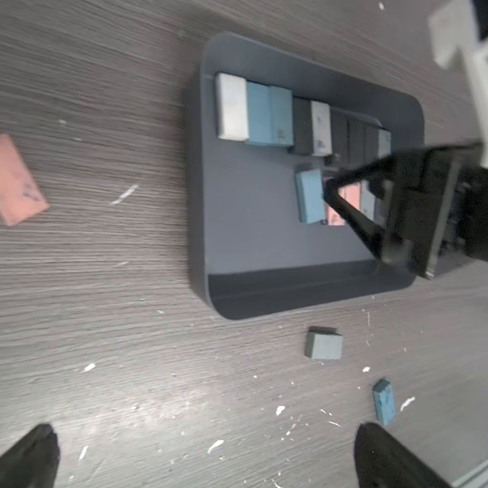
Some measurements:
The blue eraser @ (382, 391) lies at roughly 14.9 inches from the camera.
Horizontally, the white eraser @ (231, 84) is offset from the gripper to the right.
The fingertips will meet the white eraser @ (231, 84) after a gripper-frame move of 0.9 inches to the right, 3.9 inches up and 8.5 inches forward.
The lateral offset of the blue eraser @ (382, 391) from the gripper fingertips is 8.7 inches to the right.
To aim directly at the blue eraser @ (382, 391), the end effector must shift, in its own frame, down.
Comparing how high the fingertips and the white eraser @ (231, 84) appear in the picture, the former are lower.
